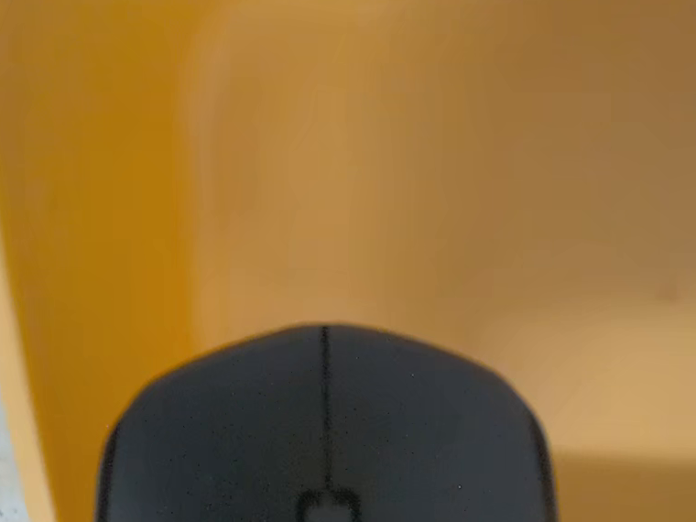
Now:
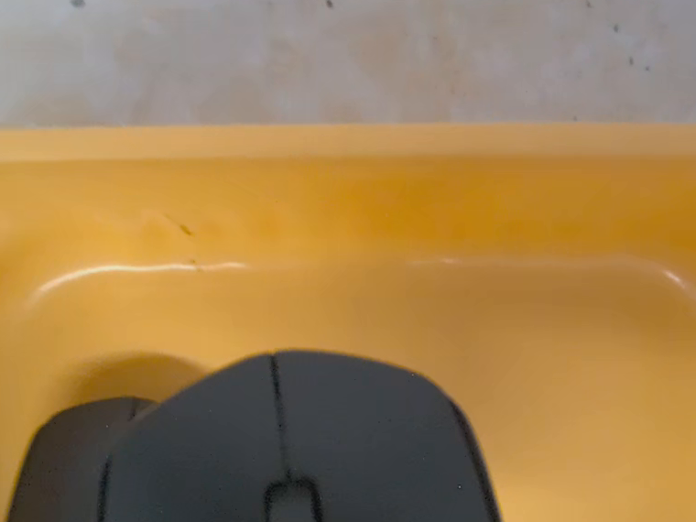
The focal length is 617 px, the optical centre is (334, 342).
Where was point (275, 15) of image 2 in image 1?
out of view
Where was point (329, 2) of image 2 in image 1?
out of view
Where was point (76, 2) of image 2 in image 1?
out of view
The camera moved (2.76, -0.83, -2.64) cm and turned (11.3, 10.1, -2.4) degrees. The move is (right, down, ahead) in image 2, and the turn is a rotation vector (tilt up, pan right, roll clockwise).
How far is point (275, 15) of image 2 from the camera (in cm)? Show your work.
Same point in image 1: out of view, so can't triangulate
Depth ≈ 17.5 cm
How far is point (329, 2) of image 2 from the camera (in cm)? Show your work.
Same point in image 1: out of view, so can't triangulate
Depth ≈ 17.6 cm
